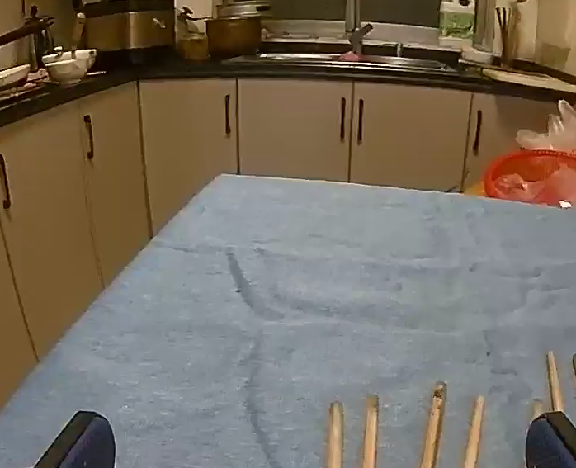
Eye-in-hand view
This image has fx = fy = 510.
what's the real distance the surface at (321, 249) to the surface at (172, 147)
Answer in m.
1.31 m
what's the real distance the surface at (145, 83) to the surface at (116, 96)
Answer in m.
0.15 m
What is the Euclidean distance between the surface at (367, 38) and the surface at (46, 174)? Answer in m.
1.38 m
What's the range from the camera to the surface at (160, 287)? Answer in m.
0.41 m
So how much further back is the surface at (367, 38) than the surface at (145, 83), then? Answer in m.
0.36 m
Depth estimate for the surface at (172, 147), please. Answer in m.
1.68 m
how far away is the surface at (116, 96) from the camera in this shot
Answer in m.
1.48 m
What's the depth to the surface at (46, 174)? Answer in m.
1.19 m
